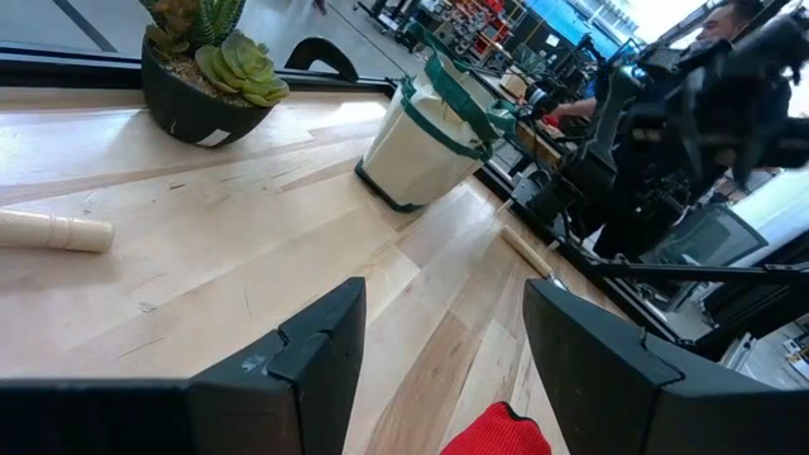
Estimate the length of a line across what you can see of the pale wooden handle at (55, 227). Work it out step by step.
Actual span ≈ 1.7 cm
Opposite edges: (54, 248), (57, 216)
Apparent span = √((57 - 54)² + (248 - 216)²) = 32 px
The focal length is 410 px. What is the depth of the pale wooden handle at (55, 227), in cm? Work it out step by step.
Distance = focal length × actual span / apparent span = 410 × 1.7 / 32 = 21.8 cm
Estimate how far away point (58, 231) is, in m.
0.21
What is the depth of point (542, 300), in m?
0.09
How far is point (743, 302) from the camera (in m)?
0.68
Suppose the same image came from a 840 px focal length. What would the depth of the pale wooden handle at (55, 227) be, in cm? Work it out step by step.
Distance = focal length × actual span / apparent span = 840 × 1.7 / 32 = 44.6 cm
